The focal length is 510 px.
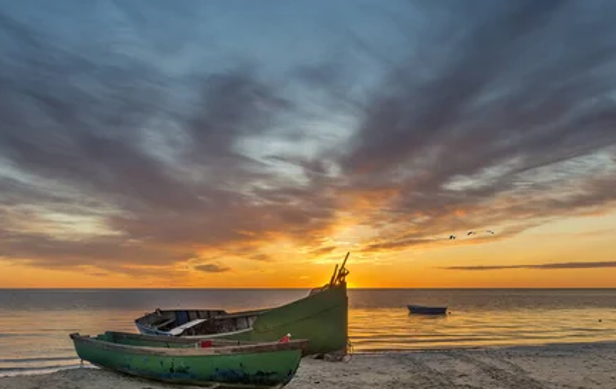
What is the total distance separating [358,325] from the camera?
189 ft

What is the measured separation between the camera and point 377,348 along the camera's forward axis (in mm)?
34199

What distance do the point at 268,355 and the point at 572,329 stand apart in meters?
46.9

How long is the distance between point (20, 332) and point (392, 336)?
115ft

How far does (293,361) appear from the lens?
47.6 feet

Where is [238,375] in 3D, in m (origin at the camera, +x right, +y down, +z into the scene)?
(-2.03, 5.31, 14.70)

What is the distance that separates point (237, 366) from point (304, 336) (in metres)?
6.44

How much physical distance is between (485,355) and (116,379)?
17306 millimetres

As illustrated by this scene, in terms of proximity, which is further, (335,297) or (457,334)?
(457,334)

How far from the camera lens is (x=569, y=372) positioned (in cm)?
2051

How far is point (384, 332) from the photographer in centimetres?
4887

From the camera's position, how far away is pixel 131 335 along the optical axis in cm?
2095

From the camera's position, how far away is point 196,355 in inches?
602

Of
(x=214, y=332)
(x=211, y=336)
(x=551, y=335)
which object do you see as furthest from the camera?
(x=551, y=335)

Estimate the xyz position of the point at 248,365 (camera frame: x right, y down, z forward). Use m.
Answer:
(-1.72, 4.96, 14.56)

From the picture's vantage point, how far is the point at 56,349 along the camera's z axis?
33.6 meters

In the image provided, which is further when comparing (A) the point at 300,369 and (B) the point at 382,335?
(B) the point at 382,335

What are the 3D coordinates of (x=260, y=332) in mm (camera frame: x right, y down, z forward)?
(-1850, 5328, 19391)

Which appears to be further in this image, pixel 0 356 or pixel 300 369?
pixel 0 356

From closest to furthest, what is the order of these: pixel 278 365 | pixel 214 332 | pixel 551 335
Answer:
pixel 278 365 < pixel 214 332 < pixel 551 335

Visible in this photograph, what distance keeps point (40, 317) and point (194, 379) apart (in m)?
70.9

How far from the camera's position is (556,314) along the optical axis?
82.5 meters

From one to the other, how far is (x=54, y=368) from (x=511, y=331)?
40.6 m
